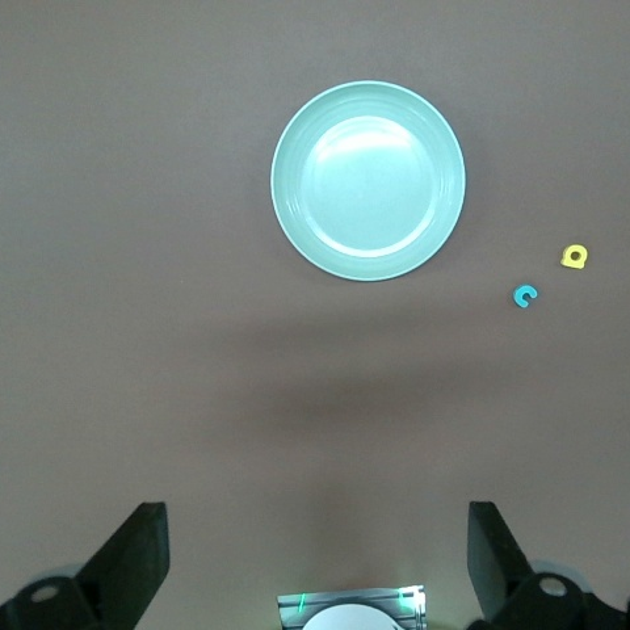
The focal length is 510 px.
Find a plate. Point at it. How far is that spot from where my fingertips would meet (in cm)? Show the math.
Where the fingertips would meet: pixel (319, 513), depth ≈ 16.4 cm
Plate: pixel (369, 163), depth ≈ 52.7 cm
Ahead = object depth − fingertip depth = 52.7 − 16.4 = 36.3 cm
Right of the fingertips ≈ 2.9 cm
Down from the fingertips ≈ -22.6 cm
Straight-line distance = √(ahead² + right² + down²) = √(36.3² + 2.9² + (-22.6)²) = 42.9 cm
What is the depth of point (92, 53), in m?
0.51
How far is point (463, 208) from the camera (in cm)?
54.5
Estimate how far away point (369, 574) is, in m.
0.66
